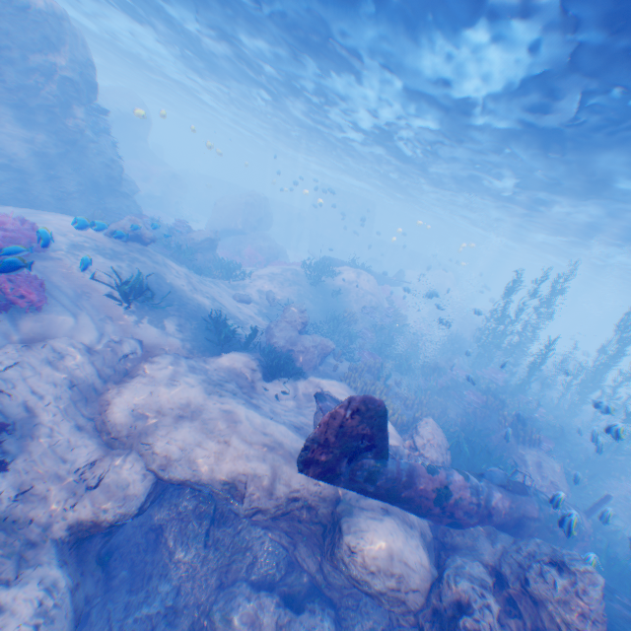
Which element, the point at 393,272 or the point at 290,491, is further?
the point at 393,272

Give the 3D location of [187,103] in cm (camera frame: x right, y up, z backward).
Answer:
(-1616, 2690, -3994)

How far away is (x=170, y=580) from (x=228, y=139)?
67.3 metres

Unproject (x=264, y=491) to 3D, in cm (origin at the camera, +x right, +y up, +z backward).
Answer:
(-113, -393, -705)

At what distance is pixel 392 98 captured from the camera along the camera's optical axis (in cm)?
1576

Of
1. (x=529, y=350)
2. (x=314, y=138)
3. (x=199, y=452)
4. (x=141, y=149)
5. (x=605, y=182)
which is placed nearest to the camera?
(x=199, y=452)

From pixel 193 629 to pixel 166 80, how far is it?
4209 centimetres

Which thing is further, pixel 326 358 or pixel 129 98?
pixel 129 98

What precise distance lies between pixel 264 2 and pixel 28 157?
12438mm

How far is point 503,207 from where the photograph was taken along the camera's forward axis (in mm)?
27562

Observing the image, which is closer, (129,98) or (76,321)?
(76,321)

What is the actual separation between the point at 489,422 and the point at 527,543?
8.02 m

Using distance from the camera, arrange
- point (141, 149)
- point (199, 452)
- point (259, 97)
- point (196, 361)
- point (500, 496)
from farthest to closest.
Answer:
point (141, 149), point (259, 97), point (196, 361), point (500, 496), point (199, 452)

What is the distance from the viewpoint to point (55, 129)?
14906mm

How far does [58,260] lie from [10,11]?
35.9 feet

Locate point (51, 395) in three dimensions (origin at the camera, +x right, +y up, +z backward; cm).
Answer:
(-588, -179, -703)

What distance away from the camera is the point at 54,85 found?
46.0ft

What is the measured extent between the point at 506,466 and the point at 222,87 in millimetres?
32243

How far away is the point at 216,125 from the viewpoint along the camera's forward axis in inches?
1928

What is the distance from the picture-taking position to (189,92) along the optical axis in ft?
109

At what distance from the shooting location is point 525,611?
19.7 ft

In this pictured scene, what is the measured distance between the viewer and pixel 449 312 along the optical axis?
34.1 meters

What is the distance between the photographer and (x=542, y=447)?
13172 mm
